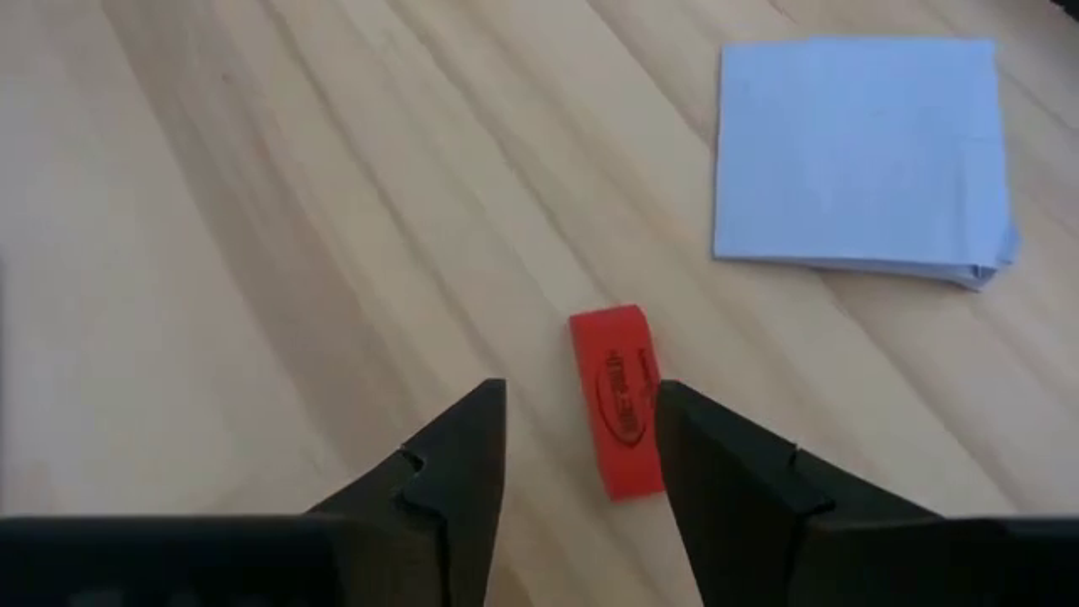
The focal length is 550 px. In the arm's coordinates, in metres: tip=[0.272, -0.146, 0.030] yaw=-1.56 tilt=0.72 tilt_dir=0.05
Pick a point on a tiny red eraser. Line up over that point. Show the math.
Tiny red eraser: at (612, 338)
Spot straight below the gripper: (579, 433)
Offset right in the image: about 0.009 m
Offset up in the image: about 0.025 m
Image right, in the arm's axes = (cos(yaw), sin(yaw)) = (cos(-1.56), sin(-1.56)) = (0.011, -1.000)
Image up, in the arm's axes = (-sin(yaw), cos(yaw)) = (1.000, 0.011)
Move = offset right * image right + offset up * image up = 0.009 * (0.011, -1.000) + 0.025 * (1.000, 0.011) = (0.025, -0.009) m
Target = tip + move = (0.272, -0.146) + (0.025, -0.009) = (0.297, -0.155) m
Distance to move = sqrt(0.025^2 + (-0.009)^2) = 0.027 m
Lined up before moving (within 0.02 m)? 0.027 >= 0.02, so no
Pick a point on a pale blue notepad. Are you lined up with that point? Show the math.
Pale blue notepad: at (864, 179)
Spot straight below the gripper: (579, 433)
Offset right in the image: about 0.091 m
Offset up in the image: about 0.077 m
Image right, in the arm's axes = (cos(yaw), sin(yaw)) = (cos(-1.56), sin(-1.56)) = (0.011, -1.000)
Image up, in the arm's axes = (-sin(yaw), cos(yaw)) = (1.000, 0.011)
Move = offset right * image right + offset up * image up = 0.091 * (0.011, -1.000) + 0.077 * (1.000, 0.011) = (0.078, -0.090) m
Target = tip + move = (0.272, -0.146) + (0.078, -0.090) = (0.350, -0.236) m
Distance to move = sqrt(0.078^2 + (-0.090)^2) = 0.119 m
Lined up (within 0.02 m)? 0.119 >= 0.02, so no
